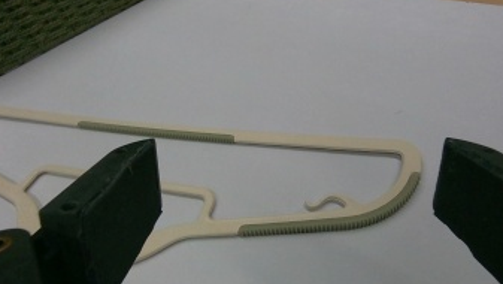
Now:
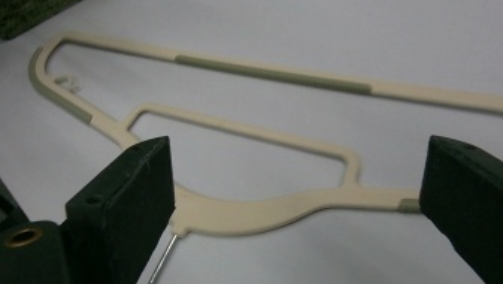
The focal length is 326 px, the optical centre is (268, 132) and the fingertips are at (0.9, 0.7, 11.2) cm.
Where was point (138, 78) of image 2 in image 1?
[41, 144]
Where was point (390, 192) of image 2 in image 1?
[234, 221]
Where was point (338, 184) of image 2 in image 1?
[195, 219]
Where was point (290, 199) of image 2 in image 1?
[154, 235]
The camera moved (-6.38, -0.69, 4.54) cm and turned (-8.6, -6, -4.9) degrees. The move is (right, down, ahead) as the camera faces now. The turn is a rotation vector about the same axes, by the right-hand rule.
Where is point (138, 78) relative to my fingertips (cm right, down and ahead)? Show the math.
Same point in image 1: (41, 144)
Lens distortion: small
Without the rotation = (41, 144) rotated by (8.6, 6, 4.9) degrees = (88, 79)
Parallax in x = 88 − 138 = -50 px
Pixels from centre = 88 − 268 = -180 px
Depth = (focal length × move right − pixels from centre × move ahead) / parallax = (326 × (-6.38) − (-180) × 4.54) / (-50) = (-2079.88 − (-817.2)) / (-50) = -1262.68 / (-50) = 25.3 cm
Right of the camera = (x − centre x) × depth / focal length = (138 − 268) × 25.3 / 326 = -10.1 cm
Down from the camera = (y − centre y) × depth / focal length = (78 − 132) × 25.3 / 326 = -4.2 cm
From the fingertips = (right, down, depth) − fingertips = (-10.1, -4.2, 25.3) − (0.9, 0.7, 11.2) = (-11.0, -4.9, 14.1) cm
Between the fingers? no
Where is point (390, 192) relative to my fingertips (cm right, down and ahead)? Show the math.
Same point in image 1: (234, 221)
Lens distortion: small
Without the rotation = (234, 221) rotated by (8.6, 6, 4.9) degrees = (264, 168)
Parallax in x = 264 − 390 = -126 px
Pixels from centre = 264 − 268 = -4 px
Depth = (focal length × move right − pixels from centre × move ahead) / parallax = (326 × (-6.38) − (-4) × 4.54) / (-126) = (-2079.88 − (-18.16)) / (-126) = -2061.72 / (-126) = 16.4 cm
Right of the camera = (x − centre x) × depth / focal length = (390 − 268) × 16.4 / 326 = 6.1 cm
Down from the camera = (y − centre y) × depth / focal length = (192 − 132) × 16.4 / 326 = 3.0 cm
From the fingertips = (right, down, depth) − fingertips = (6.1, 3.0, 16.4) − (0.9, 0.7, 11.2) = (5.2, 2.3, 5.2) cm
Between the fingers? no
